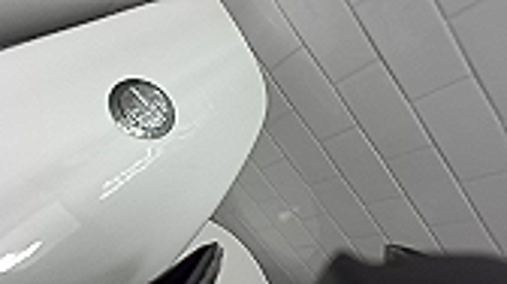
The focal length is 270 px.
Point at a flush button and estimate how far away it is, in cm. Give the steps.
Pixel: (140, 107)
Edge pixels: (110, 108), (173, 108)
Span in pixels = 173 - 110 = 63 px
Real span ≈ 5.4 cm
Depth = focal length * real span / span in pixels = 270 * 5.4 / 63 = 23.1 cm
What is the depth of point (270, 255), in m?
0.717
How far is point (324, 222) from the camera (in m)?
0.567
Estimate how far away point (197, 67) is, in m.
0.297
